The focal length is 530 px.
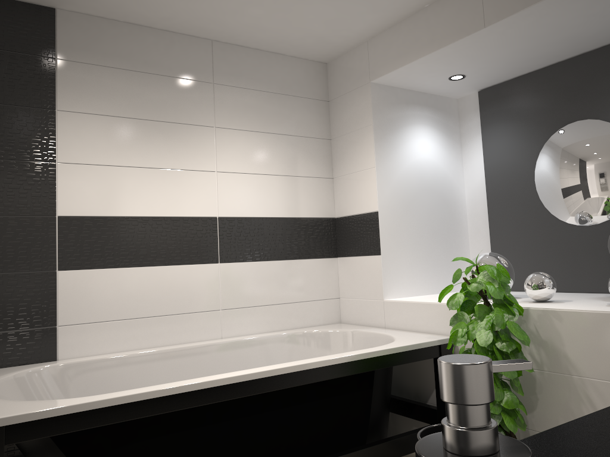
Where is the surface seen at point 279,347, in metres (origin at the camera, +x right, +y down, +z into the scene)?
(-0.16, 0.84, 3.24)

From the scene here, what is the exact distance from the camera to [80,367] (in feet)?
8.60

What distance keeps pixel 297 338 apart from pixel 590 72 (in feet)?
7.70

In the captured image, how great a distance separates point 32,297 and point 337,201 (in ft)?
6.47

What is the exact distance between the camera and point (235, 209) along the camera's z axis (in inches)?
129

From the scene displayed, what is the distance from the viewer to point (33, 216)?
266cm

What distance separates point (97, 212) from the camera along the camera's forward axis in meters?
2.83

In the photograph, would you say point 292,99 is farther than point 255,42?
Yes

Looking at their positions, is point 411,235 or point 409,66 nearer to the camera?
point 409,66

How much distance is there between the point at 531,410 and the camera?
244 cm

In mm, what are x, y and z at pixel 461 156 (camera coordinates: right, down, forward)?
(1142, -396, 3841)

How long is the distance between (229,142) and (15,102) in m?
1.19

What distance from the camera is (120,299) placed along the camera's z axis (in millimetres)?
2851

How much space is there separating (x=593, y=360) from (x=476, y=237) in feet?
5.20

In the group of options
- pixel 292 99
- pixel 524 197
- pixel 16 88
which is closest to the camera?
pixel 16 88

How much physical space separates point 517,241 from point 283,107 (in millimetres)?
1776

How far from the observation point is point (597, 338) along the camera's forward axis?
2.20m

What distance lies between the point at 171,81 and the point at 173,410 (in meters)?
1.95

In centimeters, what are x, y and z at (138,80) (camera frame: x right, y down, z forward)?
(-96, -75, 303)

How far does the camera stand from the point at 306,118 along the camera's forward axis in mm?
3664

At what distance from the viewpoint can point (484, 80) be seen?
3.50m

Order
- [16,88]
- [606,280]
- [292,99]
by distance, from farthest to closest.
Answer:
[292,99]
[606,280]
[16,88]
